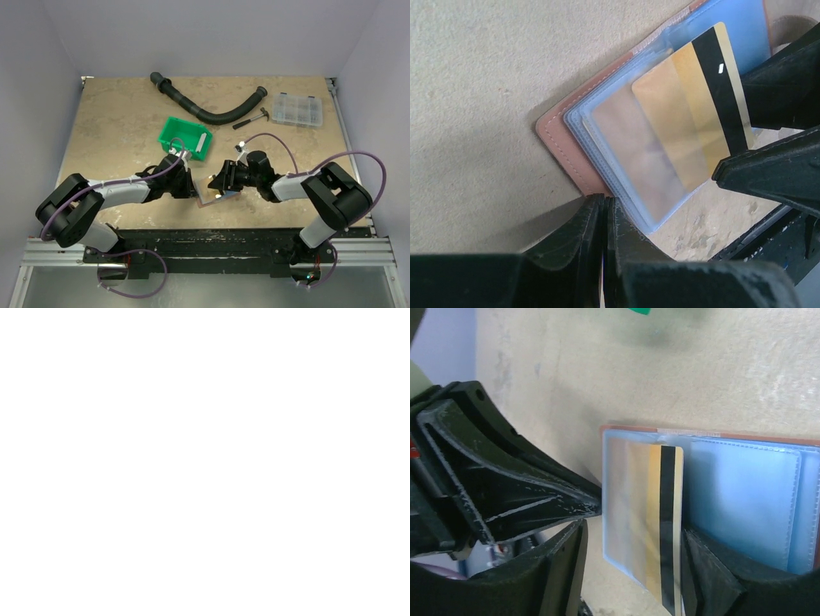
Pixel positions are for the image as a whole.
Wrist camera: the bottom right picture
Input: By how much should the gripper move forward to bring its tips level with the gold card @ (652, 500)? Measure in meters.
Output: Around 0.006 meters to go.
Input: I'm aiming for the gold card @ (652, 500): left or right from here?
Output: The gold card @ (652, 500)? right.
